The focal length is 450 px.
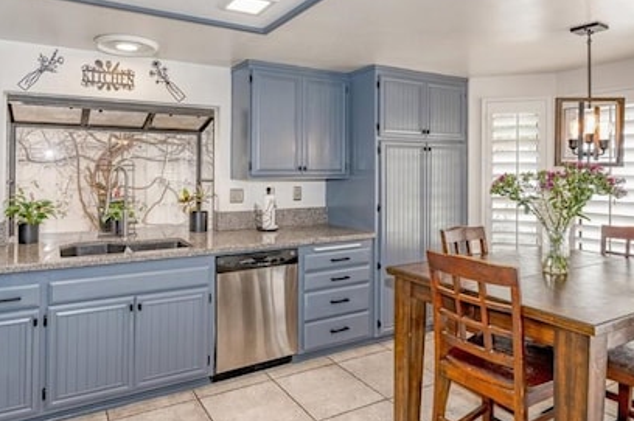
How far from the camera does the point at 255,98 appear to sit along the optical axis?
348 cm

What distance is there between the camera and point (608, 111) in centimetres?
276

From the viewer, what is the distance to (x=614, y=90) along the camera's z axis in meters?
4.04

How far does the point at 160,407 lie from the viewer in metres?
2.73

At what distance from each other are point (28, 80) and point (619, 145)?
12.2ft

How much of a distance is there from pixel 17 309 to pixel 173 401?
3.62 feet

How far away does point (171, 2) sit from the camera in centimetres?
220

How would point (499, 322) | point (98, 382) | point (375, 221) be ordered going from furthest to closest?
1. point (375, 221)
2. point (98, 382)
3. point (499, 322)

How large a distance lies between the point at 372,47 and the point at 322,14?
81 centimetres

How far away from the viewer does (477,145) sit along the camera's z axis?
14.6 ft

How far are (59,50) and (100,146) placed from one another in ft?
2.45

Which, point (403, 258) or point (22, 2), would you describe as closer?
point (22, 2)

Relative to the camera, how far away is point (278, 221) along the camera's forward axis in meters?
3.99

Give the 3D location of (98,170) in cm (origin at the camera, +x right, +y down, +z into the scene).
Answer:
(-171, -32, 330)

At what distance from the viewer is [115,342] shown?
2607mm

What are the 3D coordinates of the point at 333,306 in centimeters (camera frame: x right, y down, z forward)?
(11, 75, 360)

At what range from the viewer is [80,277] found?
2.45 m

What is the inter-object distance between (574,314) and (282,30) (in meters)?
2.12

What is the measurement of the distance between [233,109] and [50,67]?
1402mm

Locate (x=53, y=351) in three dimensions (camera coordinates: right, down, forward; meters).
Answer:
(-1.50, 0.80, 2.41)

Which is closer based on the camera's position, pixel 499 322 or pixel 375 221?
pixel 499 322

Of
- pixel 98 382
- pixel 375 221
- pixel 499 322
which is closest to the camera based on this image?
pixel 499 322
